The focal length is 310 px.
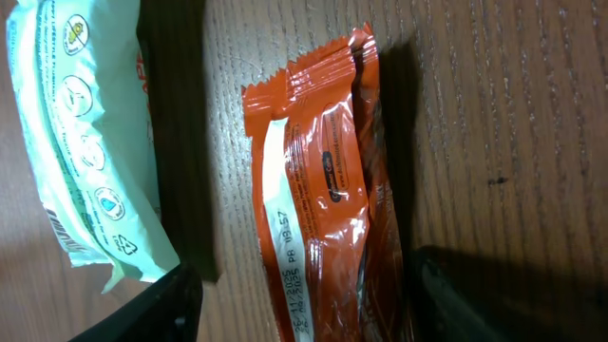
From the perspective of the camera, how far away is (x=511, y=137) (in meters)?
0.080

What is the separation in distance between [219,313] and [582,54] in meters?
0.146

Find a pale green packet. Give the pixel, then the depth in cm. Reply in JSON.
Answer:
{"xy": [85, 142], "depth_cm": 10.0}

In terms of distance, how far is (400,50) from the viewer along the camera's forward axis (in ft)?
0.288

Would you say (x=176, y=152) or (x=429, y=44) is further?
(x=176, y=152)

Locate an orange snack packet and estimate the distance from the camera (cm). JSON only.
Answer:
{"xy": [323, 190], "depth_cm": 7.9}

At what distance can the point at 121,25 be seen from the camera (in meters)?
0.100

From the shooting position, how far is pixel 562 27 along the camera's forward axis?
73 mm

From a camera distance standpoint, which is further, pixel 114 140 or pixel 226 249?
pixel 226 249

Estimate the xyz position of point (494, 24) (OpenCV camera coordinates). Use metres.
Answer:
(0.049, -0.037, 0.078)

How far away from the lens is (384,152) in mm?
81

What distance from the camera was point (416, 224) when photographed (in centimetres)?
9.3

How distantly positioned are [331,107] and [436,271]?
0.161 ft

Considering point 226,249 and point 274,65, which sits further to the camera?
point 226,249

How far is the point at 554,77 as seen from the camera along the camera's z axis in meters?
0.075

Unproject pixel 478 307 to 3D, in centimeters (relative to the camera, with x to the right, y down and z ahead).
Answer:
(3.6, 2.8, 6.2)

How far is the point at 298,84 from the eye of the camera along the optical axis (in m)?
0.082

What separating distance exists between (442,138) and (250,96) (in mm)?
57

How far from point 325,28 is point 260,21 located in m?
0.024
